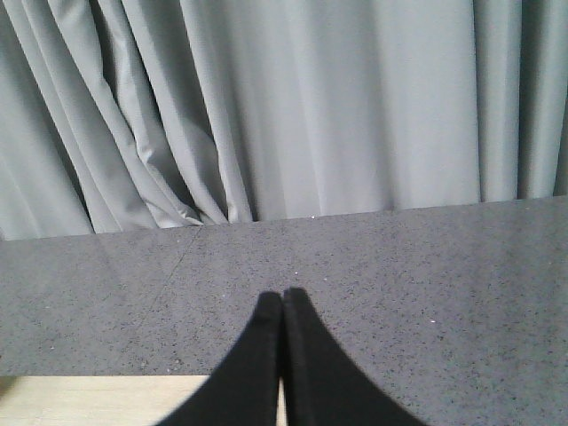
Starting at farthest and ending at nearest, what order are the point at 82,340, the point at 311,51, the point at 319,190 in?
the point at 319,190 > the point at 311,51 > the point at 82,340

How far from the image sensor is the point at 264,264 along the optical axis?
58.7 cm

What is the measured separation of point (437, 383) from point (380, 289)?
137 mm

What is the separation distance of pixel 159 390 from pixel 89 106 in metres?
0.444

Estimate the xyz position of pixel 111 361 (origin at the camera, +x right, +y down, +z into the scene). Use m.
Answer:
(-0.188, 0.169, 0.468)

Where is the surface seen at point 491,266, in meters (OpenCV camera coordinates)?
(0.234, 0.073, 0.503)

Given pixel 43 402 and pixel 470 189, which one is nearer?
pixel 43 402

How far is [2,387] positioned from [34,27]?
0.452m

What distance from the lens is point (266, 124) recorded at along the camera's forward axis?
0.661 metres

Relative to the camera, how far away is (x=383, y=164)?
0.645 meters

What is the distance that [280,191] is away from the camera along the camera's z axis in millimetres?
705

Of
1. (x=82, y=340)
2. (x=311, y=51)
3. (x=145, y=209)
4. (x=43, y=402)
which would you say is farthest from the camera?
(x=145, y=209)

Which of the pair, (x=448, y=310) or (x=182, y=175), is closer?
(x=448, y=310)

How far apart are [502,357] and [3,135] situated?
2.460ft

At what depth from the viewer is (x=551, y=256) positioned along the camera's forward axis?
0.501 meters

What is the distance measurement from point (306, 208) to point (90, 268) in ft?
1.118

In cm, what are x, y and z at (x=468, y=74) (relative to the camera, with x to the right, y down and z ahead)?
(23.1, -16.4, 55.9)

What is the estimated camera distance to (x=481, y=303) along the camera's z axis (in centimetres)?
45.1

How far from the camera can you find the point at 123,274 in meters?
0.623

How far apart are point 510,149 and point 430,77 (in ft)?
0.505

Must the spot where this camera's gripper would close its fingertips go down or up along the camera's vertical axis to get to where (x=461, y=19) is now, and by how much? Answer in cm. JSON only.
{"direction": "up", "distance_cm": 25.3}

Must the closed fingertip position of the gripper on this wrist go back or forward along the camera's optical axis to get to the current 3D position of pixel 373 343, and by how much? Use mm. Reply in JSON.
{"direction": "forward", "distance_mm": 311}

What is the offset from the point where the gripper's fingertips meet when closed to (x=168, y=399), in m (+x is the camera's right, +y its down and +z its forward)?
(-0.106, 0.141, 0.268)

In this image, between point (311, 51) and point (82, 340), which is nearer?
point (82, 340)

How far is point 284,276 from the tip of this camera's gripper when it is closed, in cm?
44.1

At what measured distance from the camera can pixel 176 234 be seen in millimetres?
707

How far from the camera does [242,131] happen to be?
667mm
